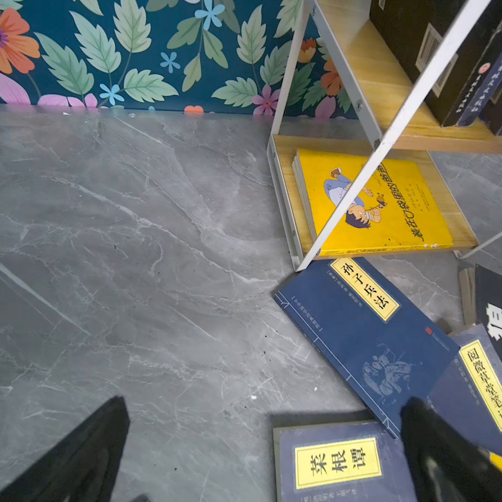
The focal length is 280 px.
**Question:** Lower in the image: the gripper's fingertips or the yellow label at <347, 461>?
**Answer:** The yellow label at <347, 461>.

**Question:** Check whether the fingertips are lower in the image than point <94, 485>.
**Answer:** No.

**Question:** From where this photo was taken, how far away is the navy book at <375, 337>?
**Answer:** 333 millimeters.

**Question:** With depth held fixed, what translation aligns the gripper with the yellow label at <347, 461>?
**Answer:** 78 millimeters right / 208 millimeters down.

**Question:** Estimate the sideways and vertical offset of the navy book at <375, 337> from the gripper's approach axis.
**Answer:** 127 millimeters right / 146 millimeters down.

